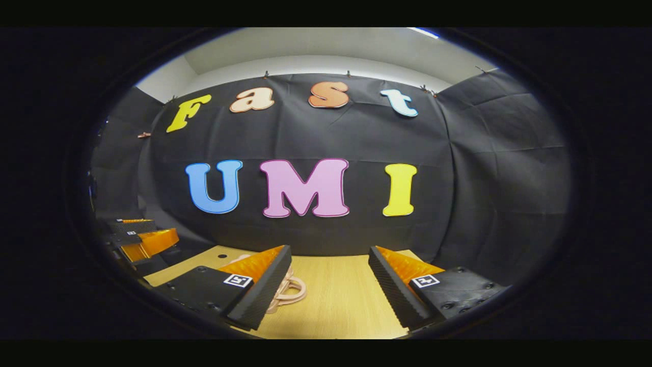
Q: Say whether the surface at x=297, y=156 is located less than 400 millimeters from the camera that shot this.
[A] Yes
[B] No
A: B
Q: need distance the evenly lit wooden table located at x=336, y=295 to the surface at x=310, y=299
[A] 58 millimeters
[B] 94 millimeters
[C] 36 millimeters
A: B
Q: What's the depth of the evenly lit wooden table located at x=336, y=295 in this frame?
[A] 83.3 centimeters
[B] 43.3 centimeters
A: B
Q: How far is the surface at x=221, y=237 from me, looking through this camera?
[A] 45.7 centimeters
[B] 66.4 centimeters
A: B
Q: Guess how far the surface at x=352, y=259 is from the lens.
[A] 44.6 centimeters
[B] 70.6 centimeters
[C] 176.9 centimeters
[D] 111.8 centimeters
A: B
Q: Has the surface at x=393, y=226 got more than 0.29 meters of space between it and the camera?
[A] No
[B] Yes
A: B
